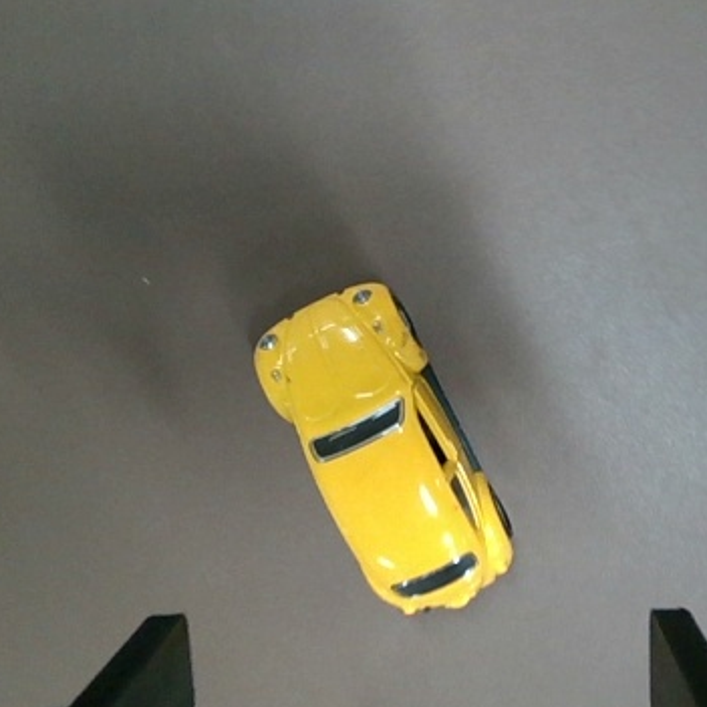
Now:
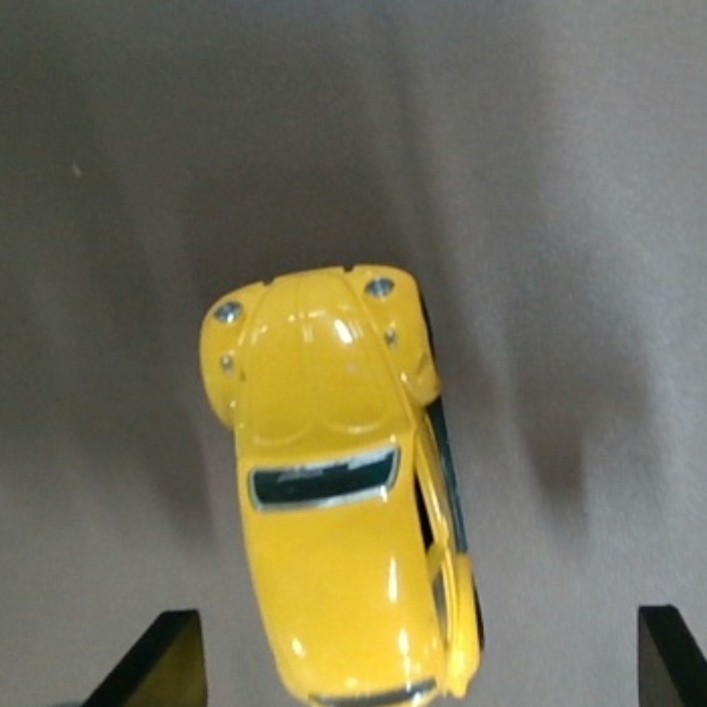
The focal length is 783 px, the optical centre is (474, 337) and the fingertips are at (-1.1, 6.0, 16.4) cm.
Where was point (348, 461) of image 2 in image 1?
[371, 416]
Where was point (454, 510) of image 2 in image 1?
[463, 445]
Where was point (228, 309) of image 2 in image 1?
[268, 340]
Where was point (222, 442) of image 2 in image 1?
[287, 434]
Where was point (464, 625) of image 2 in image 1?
[488, 516]
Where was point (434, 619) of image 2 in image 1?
[458, 507]
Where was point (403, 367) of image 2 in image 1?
[392, 345]
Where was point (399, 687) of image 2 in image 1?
[450, 563]
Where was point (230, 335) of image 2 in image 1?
[273, 356]
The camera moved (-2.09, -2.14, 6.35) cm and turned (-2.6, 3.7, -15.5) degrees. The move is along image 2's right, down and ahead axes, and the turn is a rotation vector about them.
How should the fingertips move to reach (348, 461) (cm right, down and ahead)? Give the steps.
Match in image 1: (371, 416)
Lens distortion: small
With the camera's turn undone = (371, 416) rotated by (2.6, -3.7, 15.5) degrees = (307, 344)
Disparity in y = 344 − 461 = -117 px
Pixels from centre = 344 − 337 = 7 px
Depth = (focal length × move down − pixels from centre × move ahead) ÷ disparity = (783 × (-2.14) − 7 × 6.35) ÷ (-117) = (-1675.62 − 44.45) ÷ (-117) = -1720.07 ÷ (-117) = 14.7 cm
Right of the camera = (x − centre x) × depth ÷ focal length = (348 − 474) × 14.7 ÷ 783 = -2.4 cm
Down from the camera = (y − centre y) × depth ÷ focal length = (461 − 337) × 14.7 ÷ 783 = 2.3 cm
From the fingertips = (right, down, depth) − fingertips = (-2.4, 2.3, 14.7) − (-1.1, 6.0, 16.4) = (-1.3, -3.7, -1.7) cm
Between the fingers? no
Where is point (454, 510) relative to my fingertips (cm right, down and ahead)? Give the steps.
Match in image 1: (463, 445)
Lens distortion: small
With the camera's turn undone = (463, 445) rotated by (2.6, -3.7, 15.5) degrees = (389, 396)
Disparity in y = 396 − 510 = -114 px
Pixels from centre = 396 − 337 = 59 px
Depth = (focal length × move down − pixels from centre × move ahead) ÷ disparity = (783 × (-2.14) − 59 × 6.35) ÷ (-114) = (-1675.62 − 374.65) ÷ (-114) = -2050.27 ÷ (-114) = 18.0 cm
Right of the camera = (x − centre x) × depth ÷ focal length = (454 − 474) × 18.0 ÷ 783 = -0.5 cm
Down from the camera = (y − centre y) × depth ÷ focal length = (510 − 337) × 18.0 ÷ 783 = 4.0 cm
From the fingertips = (right, down, depth) − fingertips = (-0.5, 4.0, 18.0) − (-1.1, 6.0, 16.4) = (0.6, -2.0, 1.6) cm
Between the fingers? no
